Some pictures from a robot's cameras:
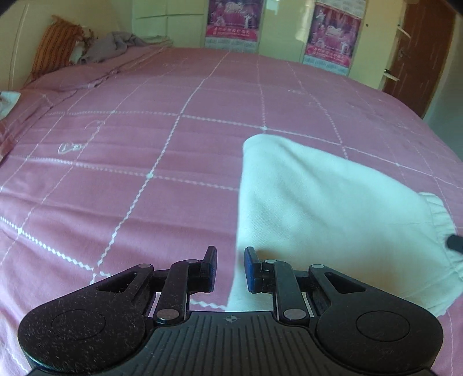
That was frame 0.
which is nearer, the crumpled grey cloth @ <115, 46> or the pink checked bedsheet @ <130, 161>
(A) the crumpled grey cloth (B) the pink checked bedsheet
(B) the pink checked bedsheet
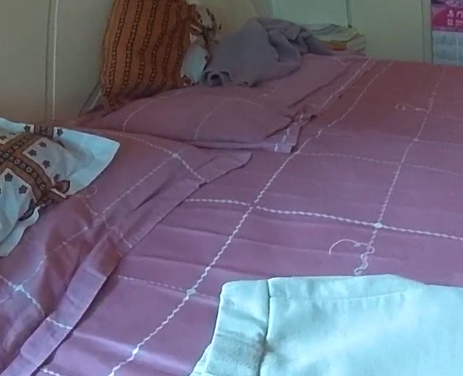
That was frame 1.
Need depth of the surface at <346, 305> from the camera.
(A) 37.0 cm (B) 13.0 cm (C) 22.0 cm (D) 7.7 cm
(A) 37.0 cm
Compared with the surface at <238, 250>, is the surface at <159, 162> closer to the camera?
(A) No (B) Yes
(A) No
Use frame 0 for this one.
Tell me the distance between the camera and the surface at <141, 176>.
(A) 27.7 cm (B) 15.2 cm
(A) 27.7 cm
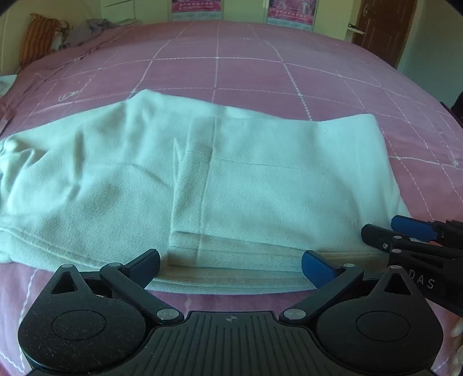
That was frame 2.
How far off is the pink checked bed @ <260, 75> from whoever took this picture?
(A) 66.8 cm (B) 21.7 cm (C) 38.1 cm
(C) 38.1 cm
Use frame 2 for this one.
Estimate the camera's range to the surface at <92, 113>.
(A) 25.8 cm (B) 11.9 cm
(A) 25.8 cm
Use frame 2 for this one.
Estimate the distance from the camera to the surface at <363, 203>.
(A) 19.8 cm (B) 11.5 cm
(A) 19.8 cm
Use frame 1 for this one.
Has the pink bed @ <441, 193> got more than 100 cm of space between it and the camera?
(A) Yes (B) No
(B) No
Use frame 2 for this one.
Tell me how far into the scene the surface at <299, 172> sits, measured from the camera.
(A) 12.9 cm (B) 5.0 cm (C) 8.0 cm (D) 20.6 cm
(D) 20.6 cm
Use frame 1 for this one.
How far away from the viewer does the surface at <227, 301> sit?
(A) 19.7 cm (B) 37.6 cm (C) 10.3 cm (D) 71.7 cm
(B) 37.6 cm
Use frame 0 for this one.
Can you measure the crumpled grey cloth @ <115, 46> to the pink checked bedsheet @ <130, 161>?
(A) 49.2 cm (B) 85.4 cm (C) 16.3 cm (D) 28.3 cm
(B) 85.4 cm
